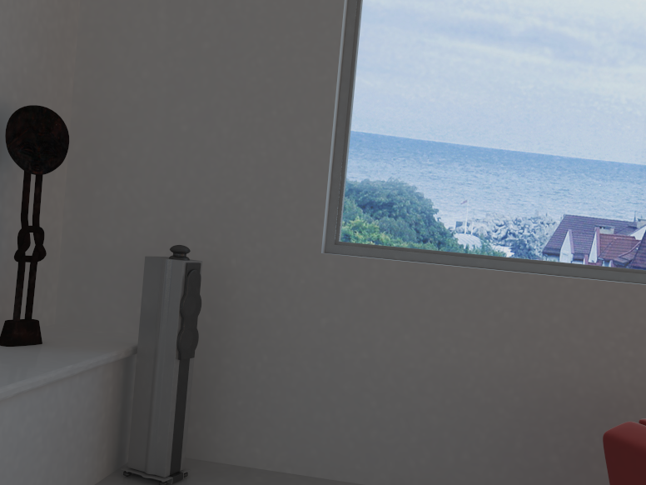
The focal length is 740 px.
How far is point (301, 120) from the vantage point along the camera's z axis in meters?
3.95

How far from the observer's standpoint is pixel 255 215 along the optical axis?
400 cm

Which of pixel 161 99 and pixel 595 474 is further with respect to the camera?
pixel 161 99

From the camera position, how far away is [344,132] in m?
4.01

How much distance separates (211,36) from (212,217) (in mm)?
981

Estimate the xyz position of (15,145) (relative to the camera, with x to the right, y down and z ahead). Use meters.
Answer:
(-1.41, -0.44, 3.38)

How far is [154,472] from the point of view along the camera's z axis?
11.9ft

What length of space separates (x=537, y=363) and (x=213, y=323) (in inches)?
67.8

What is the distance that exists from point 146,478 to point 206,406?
1.72 feet

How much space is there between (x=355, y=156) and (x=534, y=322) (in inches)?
50.5

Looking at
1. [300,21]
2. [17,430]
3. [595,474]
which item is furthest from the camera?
[300,21]

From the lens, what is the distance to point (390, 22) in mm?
4002

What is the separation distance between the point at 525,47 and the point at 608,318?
4.77ft

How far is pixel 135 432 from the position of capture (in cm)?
367

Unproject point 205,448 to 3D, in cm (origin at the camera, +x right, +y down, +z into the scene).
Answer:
(-65, 114, 404)

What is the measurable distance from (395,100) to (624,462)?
7.25 feet

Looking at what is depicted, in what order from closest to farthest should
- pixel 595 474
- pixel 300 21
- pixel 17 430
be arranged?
pixel 17 430, pixel 595 474, pixel 300 21

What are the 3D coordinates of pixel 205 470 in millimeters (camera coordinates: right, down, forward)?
(-624, 1207, 3882)

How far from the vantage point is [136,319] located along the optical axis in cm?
411

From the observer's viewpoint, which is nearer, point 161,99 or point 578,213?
point 578,213

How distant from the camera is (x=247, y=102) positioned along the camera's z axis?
400 cm

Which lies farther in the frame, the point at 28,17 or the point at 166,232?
the point at 166,232

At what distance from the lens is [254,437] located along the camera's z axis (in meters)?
3.99
